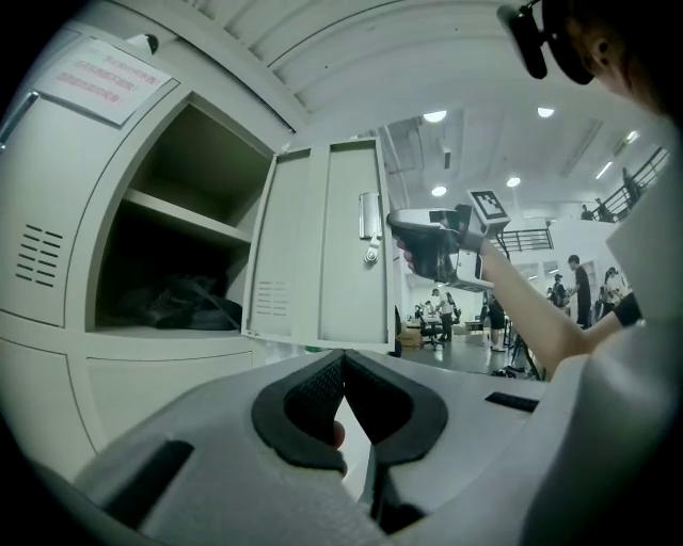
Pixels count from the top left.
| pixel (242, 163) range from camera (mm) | 347 |
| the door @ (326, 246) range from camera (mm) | 286 |
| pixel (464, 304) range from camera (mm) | 4573 |
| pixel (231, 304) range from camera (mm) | 327 |
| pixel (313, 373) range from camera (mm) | 73 |
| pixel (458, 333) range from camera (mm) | 4376 |
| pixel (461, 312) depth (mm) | 4562 |
